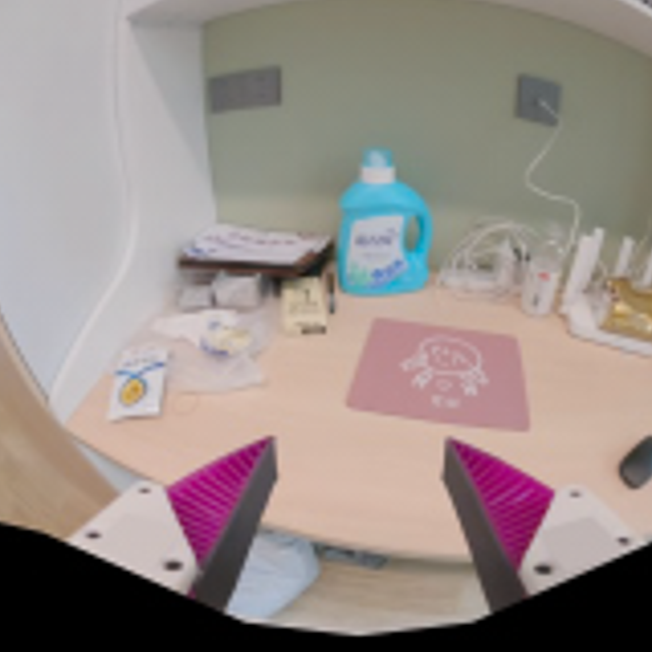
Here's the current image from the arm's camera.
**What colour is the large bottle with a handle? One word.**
Blue

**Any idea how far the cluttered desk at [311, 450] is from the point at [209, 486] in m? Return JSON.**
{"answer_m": 0.330}

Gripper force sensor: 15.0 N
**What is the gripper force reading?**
15.0 N

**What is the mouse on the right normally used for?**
It is used to move the pointer and click on a computer.

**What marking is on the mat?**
A white cartoon face drawing

